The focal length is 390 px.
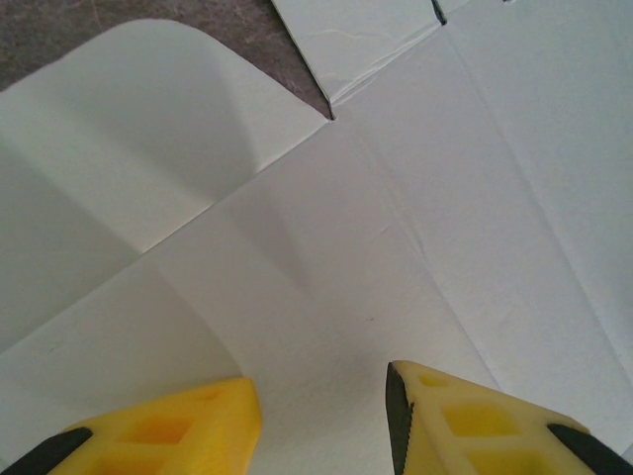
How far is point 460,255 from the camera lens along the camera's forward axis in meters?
0.106

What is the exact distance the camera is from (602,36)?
0.111 metres

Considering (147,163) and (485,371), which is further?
(485,371)

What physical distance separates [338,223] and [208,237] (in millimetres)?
31

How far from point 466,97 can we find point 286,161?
0.051m

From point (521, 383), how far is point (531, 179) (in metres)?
0.060

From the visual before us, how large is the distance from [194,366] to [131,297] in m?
0.022

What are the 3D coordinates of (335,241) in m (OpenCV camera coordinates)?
(0.006, 0.001, 0.096)

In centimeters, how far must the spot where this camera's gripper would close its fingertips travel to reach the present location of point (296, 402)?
0.9

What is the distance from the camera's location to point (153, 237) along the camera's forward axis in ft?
0.280

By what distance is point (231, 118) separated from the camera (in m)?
0.087

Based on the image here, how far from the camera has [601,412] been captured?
0.409ft

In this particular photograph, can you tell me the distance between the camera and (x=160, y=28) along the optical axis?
0.268 ft

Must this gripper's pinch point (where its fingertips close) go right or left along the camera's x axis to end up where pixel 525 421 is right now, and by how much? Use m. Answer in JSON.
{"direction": "right", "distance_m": 0.034}

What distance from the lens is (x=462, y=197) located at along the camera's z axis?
104 mm

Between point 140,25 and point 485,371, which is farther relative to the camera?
point 485,371

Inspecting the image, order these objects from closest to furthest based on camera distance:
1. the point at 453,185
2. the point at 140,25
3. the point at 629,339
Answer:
1. the point at 140,25
2. the point at 453,185
3. the point at 629,339

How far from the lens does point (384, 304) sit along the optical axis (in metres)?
0.101

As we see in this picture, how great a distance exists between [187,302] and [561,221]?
4.19 inches

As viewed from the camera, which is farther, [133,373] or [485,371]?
[485,371]

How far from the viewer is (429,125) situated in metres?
0.100

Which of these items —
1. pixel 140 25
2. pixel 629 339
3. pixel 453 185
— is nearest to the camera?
pixel 140 25

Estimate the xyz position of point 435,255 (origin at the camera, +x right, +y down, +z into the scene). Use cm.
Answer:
(3.3, 0.5, 10.4)

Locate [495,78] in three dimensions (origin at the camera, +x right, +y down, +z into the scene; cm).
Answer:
(4.9, -4.3, 10.3)

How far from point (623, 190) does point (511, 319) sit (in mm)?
54

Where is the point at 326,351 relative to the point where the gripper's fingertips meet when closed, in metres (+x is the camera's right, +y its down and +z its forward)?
(0.003, -0.006, 0.005)

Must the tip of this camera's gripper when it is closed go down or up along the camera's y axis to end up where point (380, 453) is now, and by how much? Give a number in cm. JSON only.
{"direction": "down", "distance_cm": 2.4}
